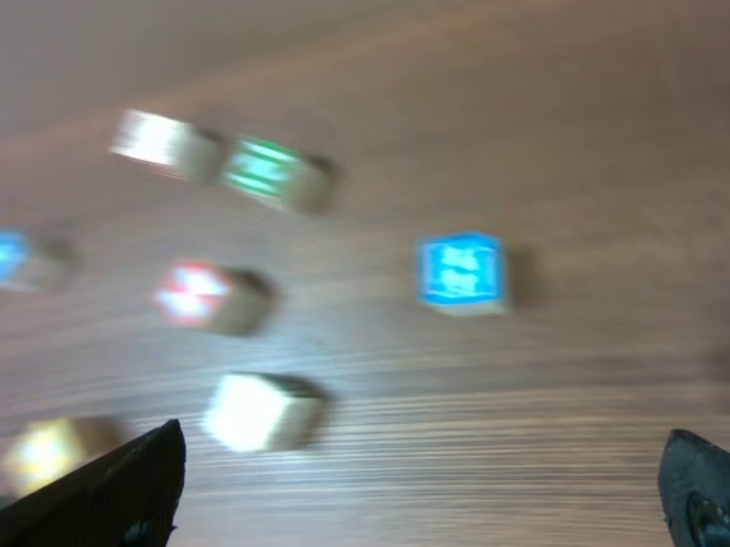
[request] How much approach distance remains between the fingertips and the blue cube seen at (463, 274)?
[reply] Roughly 13.0cm ahead of the tips.
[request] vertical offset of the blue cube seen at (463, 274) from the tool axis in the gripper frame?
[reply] Go 2.2cm down.
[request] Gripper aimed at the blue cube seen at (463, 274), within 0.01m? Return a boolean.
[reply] false
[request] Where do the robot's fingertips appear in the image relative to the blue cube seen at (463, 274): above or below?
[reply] In the image, the robot's fingertips are below the blue cube seen at (463, 274).
